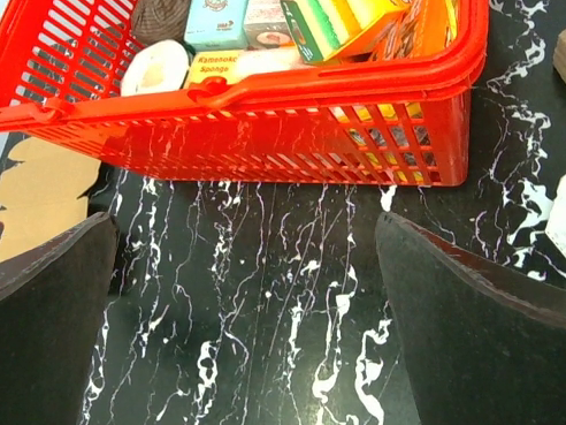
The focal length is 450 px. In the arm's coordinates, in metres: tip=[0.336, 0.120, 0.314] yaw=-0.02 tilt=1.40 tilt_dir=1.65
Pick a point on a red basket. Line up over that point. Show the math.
Red basket: pixel (313, 124)
Where the gripper would land: (431, 339)
Error right in the picture ≈ -0.020 m
Error up in the picture ≈ 0.119 m
Picture right, in the arm's axes = (cos(yaw), sin(yaw)) = (cos(-0.02), sin(-0.02)) = (1.000, -0.020)
Picture up, in the arm's axes = (-sin(yaw), cos(yaw)) = (0.020, 1.000)
Move = error right × picture right + error up × picture up = -0.020 × (1.000, -0.020) + 0.119 × (0.020, 1.000) = (-0.018, 0.119) m
Goal = tip + move = (0.336, 0.120) + (-0.018, 0.119) = (0.318, 0.239) m
Length of the move = √((-0.018)² + 0.119²) = 0.120 m
Lined up before moving (within 0.02 m)? 0.120 ≥ 0.02, so no
